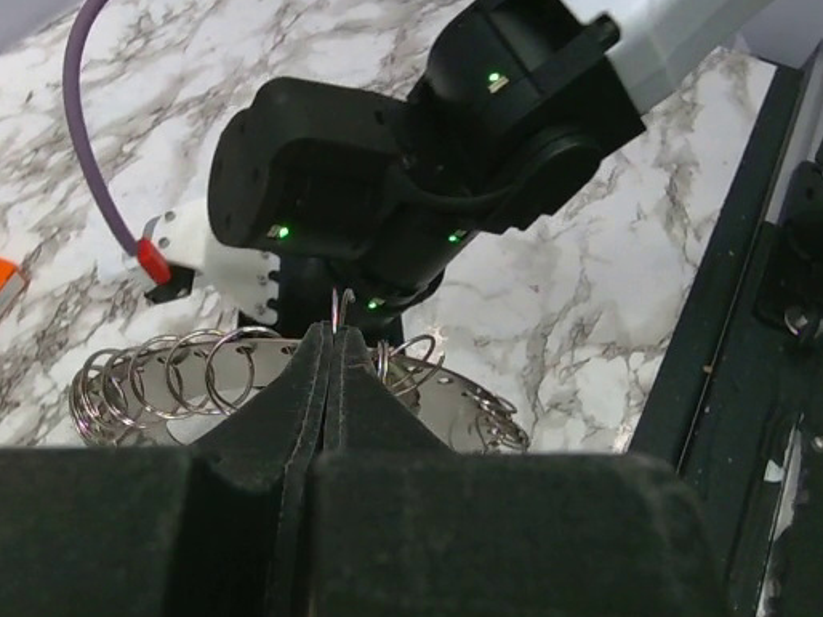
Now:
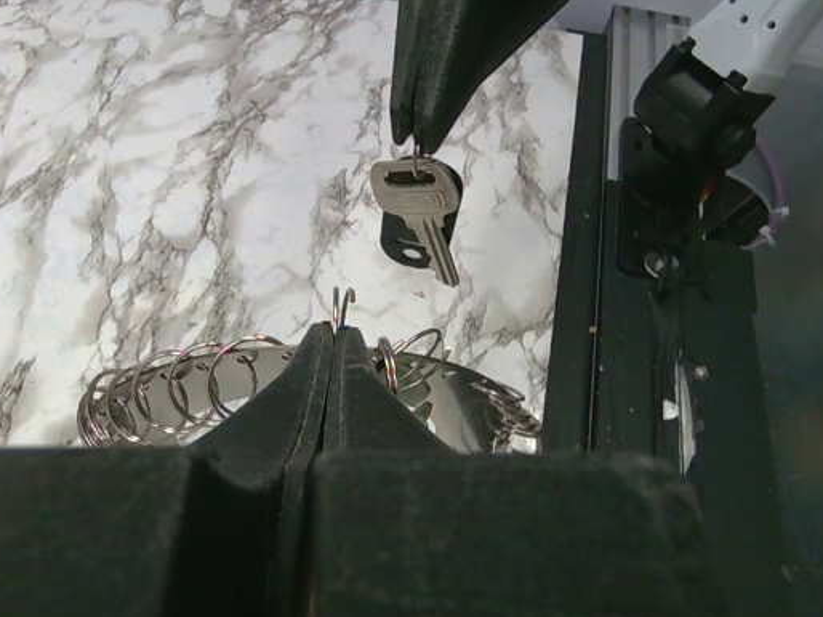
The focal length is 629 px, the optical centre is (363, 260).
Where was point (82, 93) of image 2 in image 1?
[260, 31]
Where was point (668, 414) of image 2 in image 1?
[771, 475]
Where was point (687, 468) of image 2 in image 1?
[778, 537]
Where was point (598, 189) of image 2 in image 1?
[750, 229]
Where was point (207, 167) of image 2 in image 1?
hidden
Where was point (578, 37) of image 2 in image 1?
[770, 68]
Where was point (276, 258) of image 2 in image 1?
hidden
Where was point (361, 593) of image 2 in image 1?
on the gripper
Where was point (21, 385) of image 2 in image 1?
hidden
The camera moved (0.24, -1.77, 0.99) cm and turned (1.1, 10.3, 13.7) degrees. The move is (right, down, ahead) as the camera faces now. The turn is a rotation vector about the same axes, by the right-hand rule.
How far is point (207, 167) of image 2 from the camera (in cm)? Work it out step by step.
Same point in image 1: hidden, so can't triangulate
Depth ≈ 59.2 cm
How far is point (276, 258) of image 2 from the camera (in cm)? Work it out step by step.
Same point in image 1: hidden, so can't triangulate
Depth ≈ 53.1 cm
